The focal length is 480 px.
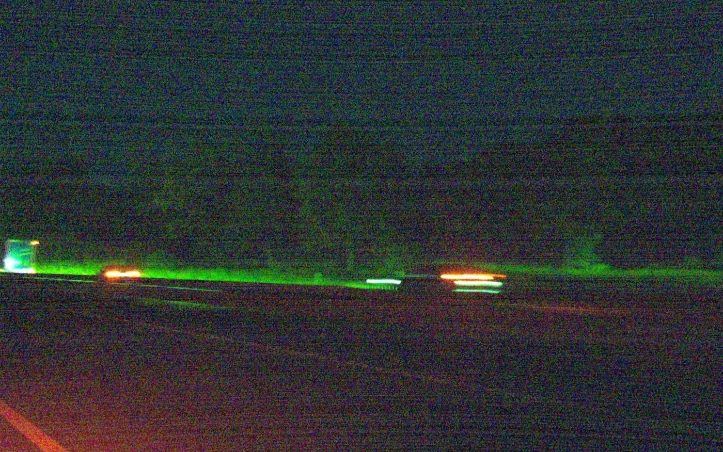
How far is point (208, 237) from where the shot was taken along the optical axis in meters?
58.8

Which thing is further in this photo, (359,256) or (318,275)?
(359,256)

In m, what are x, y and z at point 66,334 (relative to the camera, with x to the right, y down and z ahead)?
(-5.70, 2.06, 9.59)

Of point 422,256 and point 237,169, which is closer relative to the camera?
point 422,256

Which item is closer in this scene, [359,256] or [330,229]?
[330,229]

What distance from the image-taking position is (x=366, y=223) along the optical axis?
4316 centimetres

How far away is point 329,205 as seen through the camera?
44.5m

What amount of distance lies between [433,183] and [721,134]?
40299 millimetres

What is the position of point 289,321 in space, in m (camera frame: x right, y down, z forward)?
(-1.67, 2.17, 11.22)

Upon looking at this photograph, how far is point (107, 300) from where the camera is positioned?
17.7 m

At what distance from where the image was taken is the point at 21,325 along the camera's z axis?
11.2 metres

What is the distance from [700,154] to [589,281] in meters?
13.7

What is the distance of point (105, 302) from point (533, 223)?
3848 centimetres

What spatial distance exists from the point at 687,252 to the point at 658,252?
2028 mm

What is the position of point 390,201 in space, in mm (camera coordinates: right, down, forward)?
(2779, -2242, 45954)

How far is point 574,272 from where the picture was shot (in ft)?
104

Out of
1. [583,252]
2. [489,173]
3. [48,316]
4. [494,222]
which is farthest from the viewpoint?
[489,173]

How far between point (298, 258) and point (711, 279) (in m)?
41.8

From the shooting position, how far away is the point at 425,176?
78.9 meters

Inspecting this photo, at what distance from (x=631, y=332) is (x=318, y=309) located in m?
5.00

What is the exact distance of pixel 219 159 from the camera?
69844mm

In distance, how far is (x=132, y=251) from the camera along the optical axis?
73791 millimetres

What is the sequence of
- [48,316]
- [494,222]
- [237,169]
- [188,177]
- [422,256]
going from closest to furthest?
[48,316]
[494,222]
[422,256]
[188,177]
[237,169]
